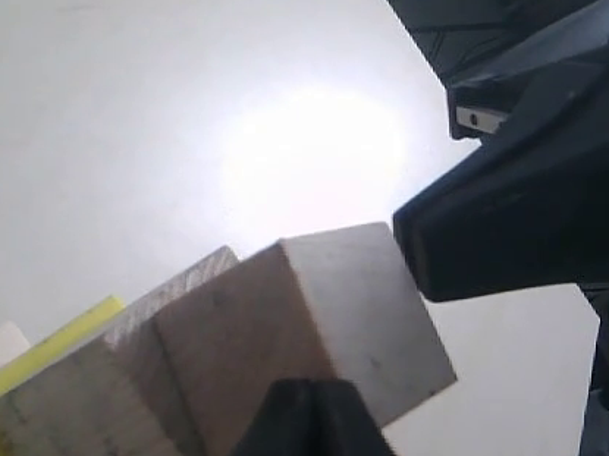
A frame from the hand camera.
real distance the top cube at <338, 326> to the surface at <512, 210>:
2.6 inches
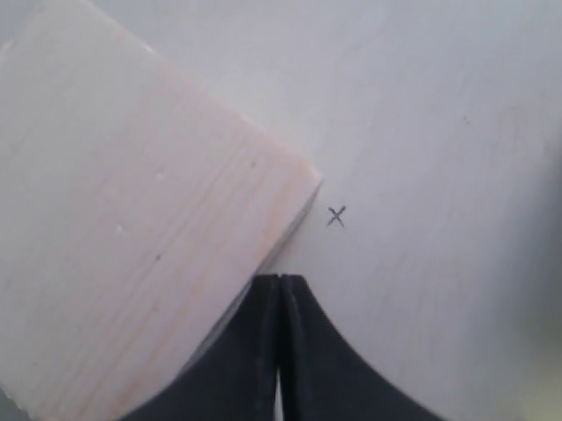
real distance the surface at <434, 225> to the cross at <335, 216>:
1.5 inches
